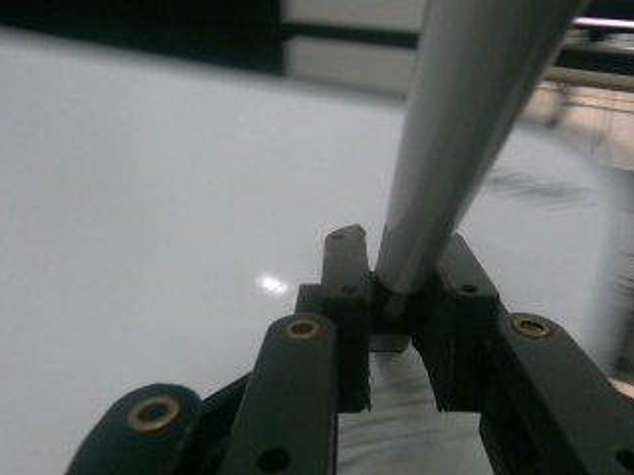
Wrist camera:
For this image, determine the depth of the surface at (387, 321). Use mm. -> Roughly 94 mm.
Report the depth value at the surface at (92, 270). Use mm. -> Roughly 168 mm.
Find the distance between the surface at (508, 392) and the camera. Use mm. -> Roughly 63 mm.
the surface at (94, 335) vs the surface at (419, 268), which is further away -> The surface at (94, 335).
Now find how far the surface at (508, 392) is from the surface at (387, 321). Use mm. -> Roughly 34 mm.
the surface at (573, 285) further than 70 mm from cam
Yes or no? -> Yes.
The surface at (555, 226): less than 280 mm from camera? Yes or no? -> Yes.
